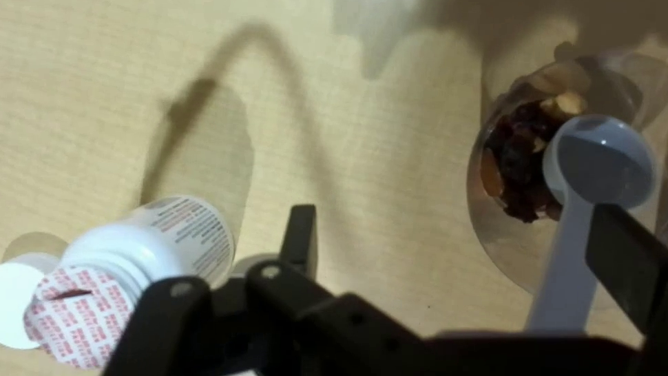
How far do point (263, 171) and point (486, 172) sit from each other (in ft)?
0.348

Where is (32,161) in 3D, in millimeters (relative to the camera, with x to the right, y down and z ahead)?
(-149, -13, 259)

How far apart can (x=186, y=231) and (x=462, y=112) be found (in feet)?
0.440

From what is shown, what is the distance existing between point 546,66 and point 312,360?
0.187 metres

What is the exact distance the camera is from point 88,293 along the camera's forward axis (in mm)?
172

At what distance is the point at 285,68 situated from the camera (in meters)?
0.239

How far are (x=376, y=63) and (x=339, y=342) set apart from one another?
17.1 cm

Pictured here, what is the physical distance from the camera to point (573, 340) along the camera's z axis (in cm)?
9.5

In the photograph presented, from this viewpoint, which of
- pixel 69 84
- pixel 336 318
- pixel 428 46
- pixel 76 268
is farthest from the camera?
pixel 69 84

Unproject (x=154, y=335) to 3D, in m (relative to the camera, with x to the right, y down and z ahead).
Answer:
(-0.033, 0.027, 0.096)

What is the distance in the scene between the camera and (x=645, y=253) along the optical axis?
126 mm

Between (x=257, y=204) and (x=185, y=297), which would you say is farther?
(x=257, y=204)

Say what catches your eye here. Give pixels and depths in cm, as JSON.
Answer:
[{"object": "white bottle", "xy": [148, 245], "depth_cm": 19.0}]

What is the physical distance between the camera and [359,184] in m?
0.244

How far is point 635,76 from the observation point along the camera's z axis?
0.223 m

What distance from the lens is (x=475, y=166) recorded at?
0.211 metres

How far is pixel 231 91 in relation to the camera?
0.243 m

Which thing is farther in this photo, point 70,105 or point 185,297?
point 70,105
